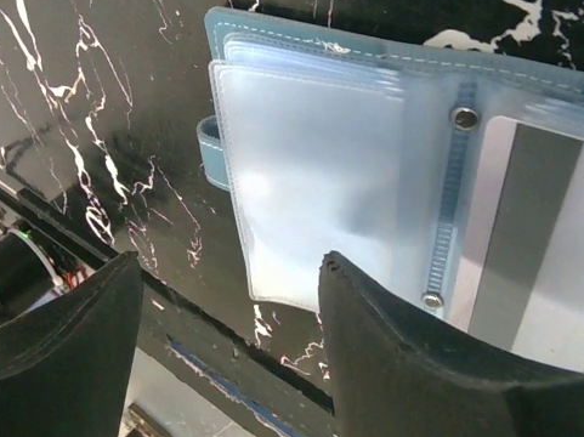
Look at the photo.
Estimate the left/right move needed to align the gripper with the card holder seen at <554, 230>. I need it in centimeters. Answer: Probably 7.5 cm to the right.
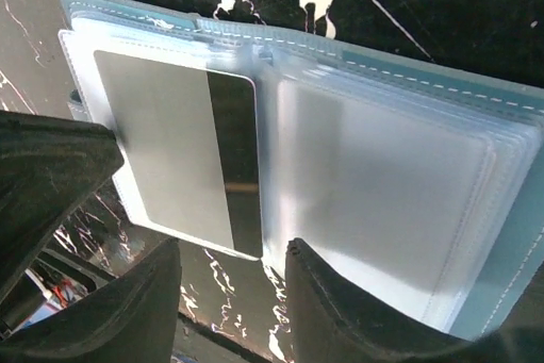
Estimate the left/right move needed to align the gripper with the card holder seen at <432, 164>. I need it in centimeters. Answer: Probably 4.7 cm to the right.
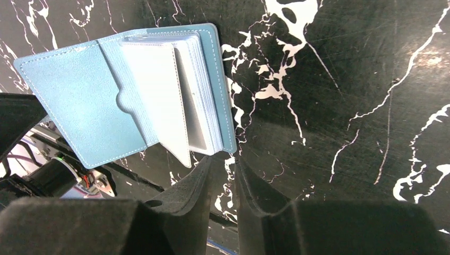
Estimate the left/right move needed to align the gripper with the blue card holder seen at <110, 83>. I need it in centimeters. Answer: Probably 9.0 cm to the left.
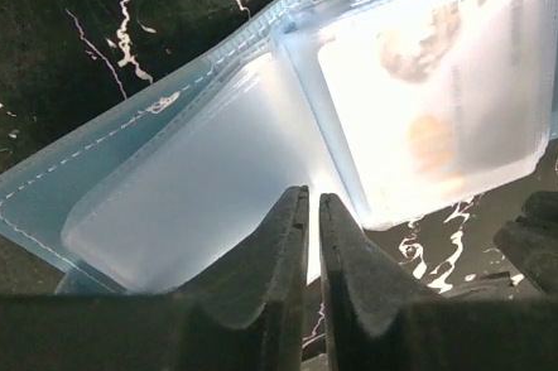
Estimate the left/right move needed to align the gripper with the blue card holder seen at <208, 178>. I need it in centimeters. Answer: Probably 2.5 cm to the left.
